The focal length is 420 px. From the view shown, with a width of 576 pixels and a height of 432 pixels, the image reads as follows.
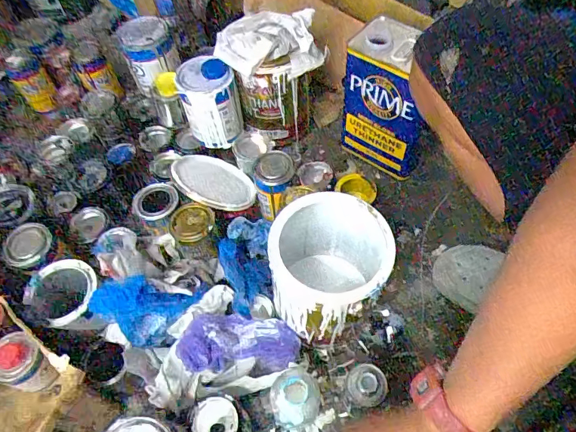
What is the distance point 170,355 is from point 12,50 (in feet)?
2.423

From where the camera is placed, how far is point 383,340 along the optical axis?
0.684 m

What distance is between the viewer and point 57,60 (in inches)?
35.53

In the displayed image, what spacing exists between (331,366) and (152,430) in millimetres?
282

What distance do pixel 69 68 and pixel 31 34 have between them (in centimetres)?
9.9

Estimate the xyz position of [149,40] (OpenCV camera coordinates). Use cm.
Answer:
(-25.9, -32.9, 78.8)

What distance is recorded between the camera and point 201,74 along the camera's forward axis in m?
0.739

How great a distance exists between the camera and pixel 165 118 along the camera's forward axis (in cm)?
83.9

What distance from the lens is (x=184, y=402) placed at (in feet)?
1.947

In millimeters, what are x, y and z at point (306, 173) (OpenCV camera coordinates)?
(33, -78, 769)

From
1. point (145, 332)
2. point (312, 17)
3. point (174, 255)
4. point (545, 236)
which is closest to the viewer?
point (545, 236)

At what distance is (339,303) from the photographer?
511 millimetres

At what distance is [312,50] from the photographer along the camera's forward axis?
0.739 m

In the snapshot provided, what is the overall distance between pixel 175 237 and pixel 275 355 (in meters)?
0.235

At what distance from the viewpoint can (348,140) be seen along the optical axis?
85.2cm

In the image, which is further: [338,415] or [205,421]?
[338,415]

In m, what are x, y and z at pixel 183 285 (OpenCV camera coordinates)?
(-0.157, 0.104, 0.635)

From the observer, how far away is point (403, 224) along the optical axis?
791 mm

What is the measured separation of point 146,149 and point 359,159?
427mm

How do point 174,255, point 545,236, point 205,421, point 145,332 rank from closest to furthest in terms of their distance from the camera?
point 545,236 → point 205,421 → point 145,332 → point 174,255

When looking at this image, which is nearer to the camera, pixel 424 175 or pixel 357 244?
pixel 357 244

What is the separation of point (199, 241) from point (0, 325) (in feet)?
1.030

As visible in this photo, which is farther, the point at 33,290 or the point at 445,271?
the point at 445,271
